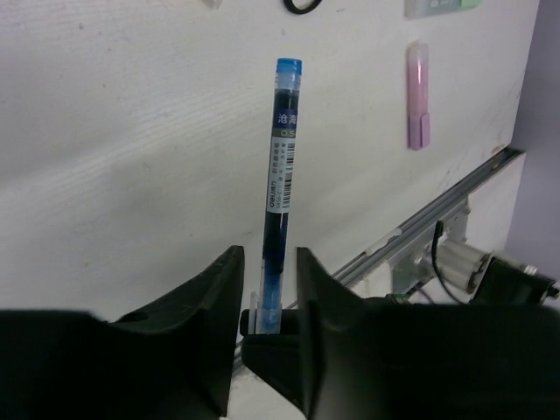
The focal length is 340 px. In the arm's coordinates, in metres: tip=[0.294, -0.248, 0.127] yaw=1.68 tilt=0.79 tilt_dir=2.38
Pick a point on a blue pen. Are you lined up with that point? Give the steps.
Blue pen: at (289, 67)
Going straight down, the gripper lands at: (269, 252)
Gap right in the image ≈ 0.014 m
Gap up in the image ≈ 0.074 m
Image right, in the arm's axes = (cos(yaw), sin(yaw)) = (cos(1.68), sin(1.68)) = (-0.109, 0.994)
Image up, in the arm's axes = (-sin(yaw), cos(yaw)) = (-0.994, -0.109)
Move = gap right · image right + gap up · image up = 0.014 · (-0.109, 0.994) + 0.074 · (-0.994, -0.109) = (-0.075, 0.006) m
Goal = tip + move = (0.294, -0.248) + (-0.075, 0.006) = (0.219, -0.242) m
Length of the move = √((-0.075)² + 0.006²) = 0.075 m
Lined up (within 0.02 m)? 0.075 ≥ 0.02, so no
